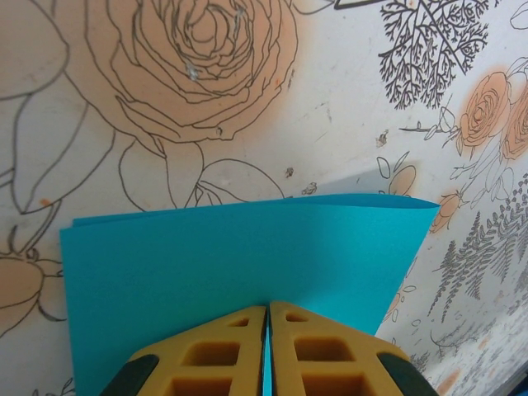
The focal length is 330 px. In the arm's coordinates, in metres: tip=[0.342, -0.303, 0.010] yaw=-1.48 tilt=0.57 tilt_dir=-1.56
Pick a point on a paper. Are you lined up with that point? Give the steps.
Paper: at (149, 276)
Spot straight below the gripper: (265, 317)
Error right in the image ≈ -0.028 m
Error up in the image ≈ 0.030 m
Image right, in the arm's axes = (cos(yaw), sin(yaw)) = (cos(-1.48), sin(-1.48)) = (0.091, -0.996)
Image up, in the arm's axes = (-sin(yaw), cos(yaw)) = (0.996, 0.091)
Move = error right · image right + error up · image up = -0.028 · (0.091, -0.996) + 0.030 · (0.996, 0.091) = (0.027, 0.031) m
Goal = tip + move = (0.342, -0.303) + (0.027, 0.031) = (0.369, -0.272) m
Distance to move = √(0.027² + 0.031²) = 0.041 m
Lined up (within 0.02 m)? 0.041 ≥ 0.02, so no
